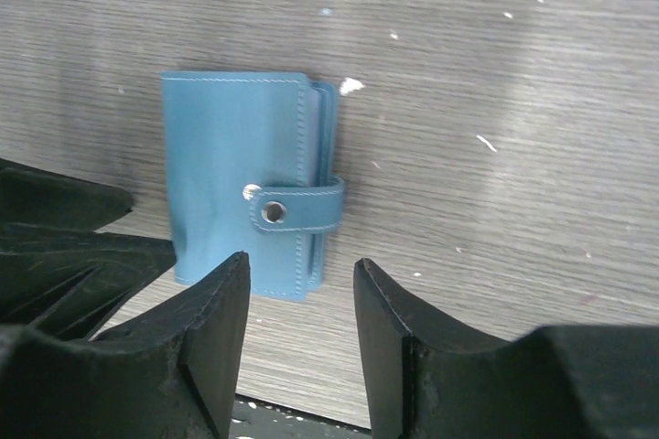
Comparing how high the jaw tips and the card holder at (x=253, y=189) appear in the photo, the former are lower.
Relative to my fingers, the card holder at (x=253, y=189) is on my left.
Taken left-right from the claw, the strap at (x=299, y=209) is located 0.1 centimeters left.
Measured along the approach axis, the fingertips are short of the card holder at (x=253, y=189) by 4.1 centimeters.
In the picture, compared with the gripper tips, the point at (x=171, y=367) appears lower.
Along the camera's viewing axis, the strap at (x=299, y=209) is 17.4 centimeters out.
